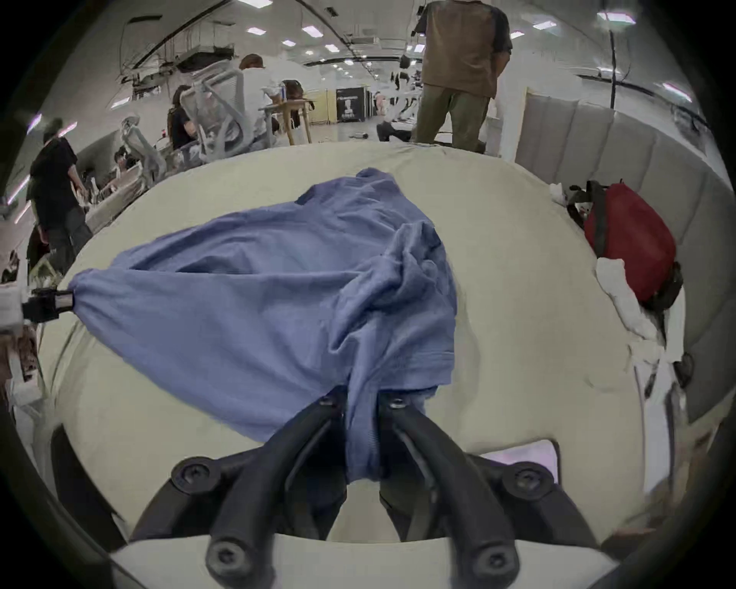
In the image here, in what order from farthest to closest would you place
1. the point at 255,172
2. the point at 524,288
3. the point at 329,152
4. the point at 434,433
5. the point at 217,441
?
the point at 329,152 > the point at 255,172 > the point at 524,288 > the point at 217,441 > the point at 434,433

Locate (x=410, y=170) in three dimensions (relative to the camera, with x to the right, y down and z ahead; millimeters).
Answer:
(102, -303, 469)

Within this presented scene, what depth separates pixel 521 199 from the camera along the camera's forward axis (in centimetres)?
39.5

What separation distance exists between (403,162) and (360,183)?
0.304 metres

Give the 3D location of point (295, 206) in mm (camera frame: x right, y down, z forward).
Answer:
(-97, -117, 266)

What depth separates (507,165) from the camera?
636 mm

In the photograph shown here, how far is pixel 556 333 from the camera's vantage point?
17.2cm

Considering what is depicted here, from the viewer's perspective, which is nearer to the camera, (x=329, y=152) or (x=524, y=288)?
(x=524, y=288)

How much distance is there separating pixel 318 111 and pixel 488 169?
6.755 metres

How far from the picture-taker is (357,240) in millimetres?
220

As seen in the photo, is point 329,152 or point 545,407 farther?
point 329,152

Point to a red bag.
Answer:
[629, 239]

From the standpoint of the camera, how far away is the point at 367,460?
80mm

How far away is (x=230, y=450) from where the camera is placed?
0.363 ft

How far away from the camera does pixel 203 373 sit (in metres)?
0.131

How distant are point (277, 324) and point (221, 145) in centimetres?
149.8

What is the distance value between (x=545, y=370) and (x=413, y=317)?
0.463 feet

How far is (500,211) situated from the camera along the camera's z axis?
33.9 centimetres
